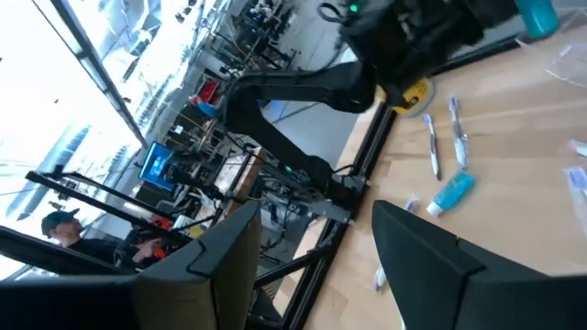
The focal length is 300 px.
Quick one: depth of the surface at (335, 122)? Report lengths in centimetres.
329.1 centimetres.
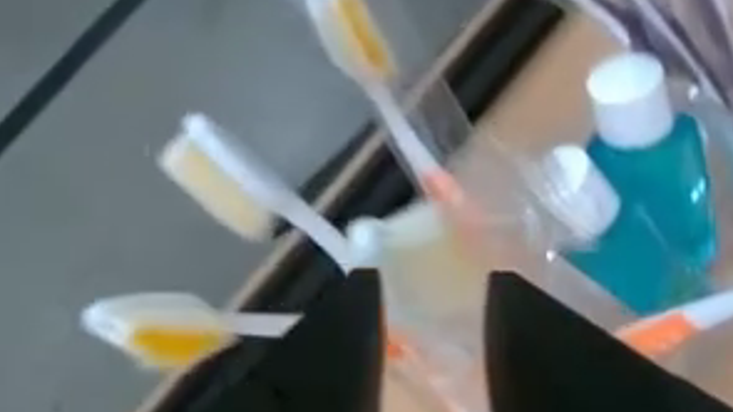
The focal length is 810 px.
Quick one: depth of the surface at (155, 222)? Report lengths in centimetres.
147.1 centimetres.
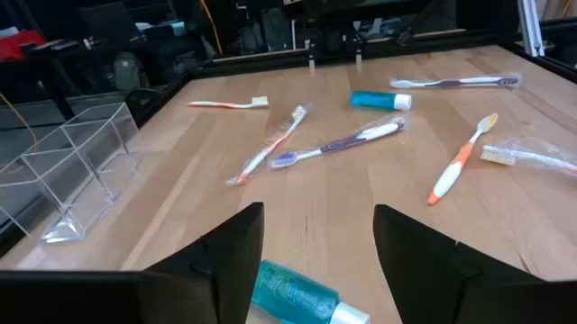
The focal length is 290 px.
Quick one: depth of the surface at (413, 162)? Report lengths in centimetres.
34.3 centimetres.
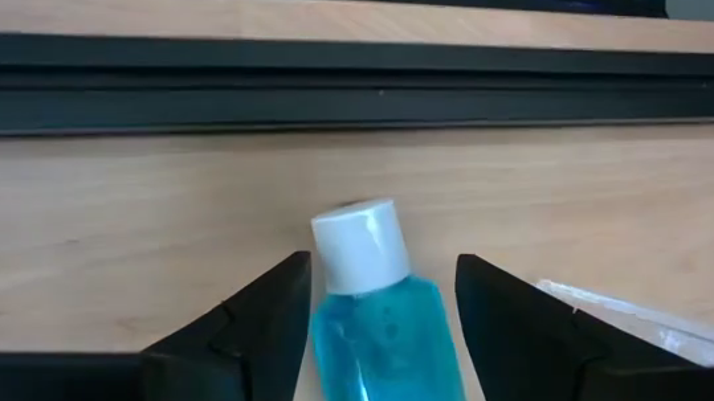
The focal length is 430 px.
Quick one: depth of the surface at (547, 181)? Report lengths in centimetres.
13.3 centimetres.
